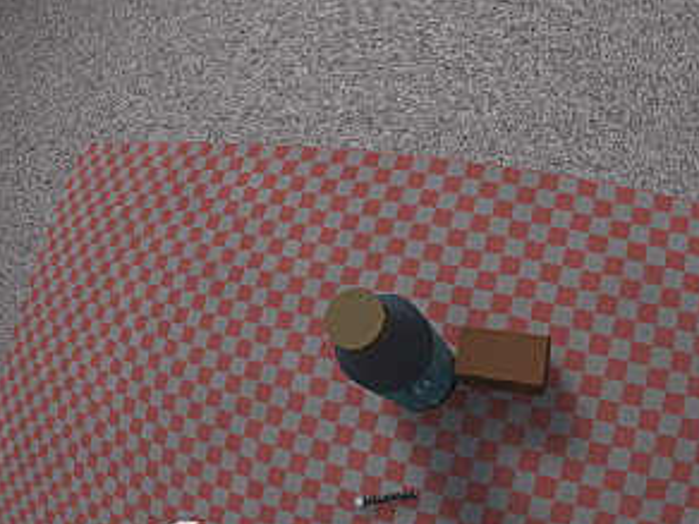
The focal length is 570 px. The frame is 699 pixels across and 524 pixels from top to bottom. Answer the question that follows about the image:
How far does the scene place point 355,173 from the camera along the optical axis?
47.4 centimetres

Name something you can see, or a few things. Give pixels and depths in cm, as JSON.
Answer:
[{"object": "bottle", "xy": [391, 348], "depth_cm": 27.9}, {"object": "bolt", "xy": [384, 498], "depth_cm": 36.1}, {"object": "block", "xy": [503, 360], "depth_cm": 33.4}]

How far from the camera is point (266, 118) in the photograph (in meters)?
1.813

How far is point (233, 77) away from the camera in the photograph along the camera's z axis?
1.951 meters

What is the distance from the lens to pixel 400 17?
179.8 centimetres

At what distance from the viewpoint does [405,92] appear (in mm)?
1665

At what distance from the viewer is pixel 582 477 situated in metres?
0.328

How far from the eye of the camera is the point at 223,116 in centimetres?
189.0
